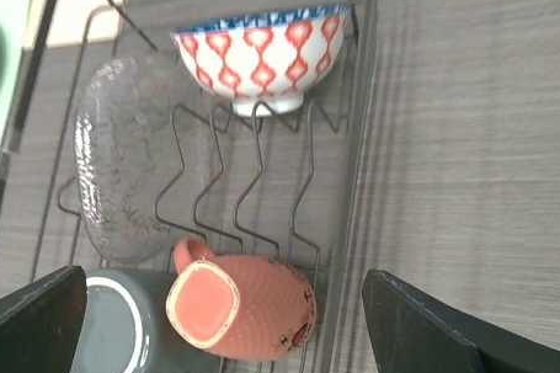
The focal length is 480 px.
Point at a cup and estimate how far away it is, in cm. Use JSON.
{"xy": [248, 312], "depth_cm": 25.3}
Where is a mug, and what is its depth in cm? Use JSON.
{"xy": [112, 341], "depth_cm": 28.4}
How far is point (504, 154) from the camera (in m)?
0.303
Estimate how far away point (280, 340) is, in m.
0.281
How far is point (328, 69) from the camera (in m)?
0.300
